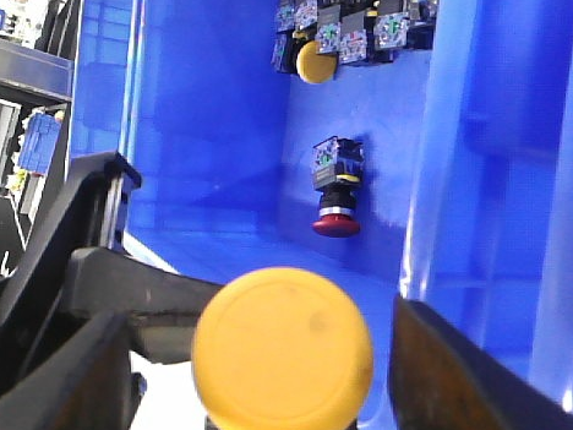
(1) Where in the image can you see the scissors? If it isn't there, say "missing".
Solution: missing
(2) Where in the image can you see a dark red button? If it isn't there, say "missing".
Solution: x=334, y=202
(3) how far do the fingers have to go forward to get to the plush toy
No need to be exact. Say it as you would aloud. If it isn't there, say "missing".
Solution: missing
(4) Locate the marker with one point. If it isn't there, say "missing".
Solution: missing
(5) Find a yellow cap and give the pixel. If it isn't there, say "missing".
Solution: x=282, y=357
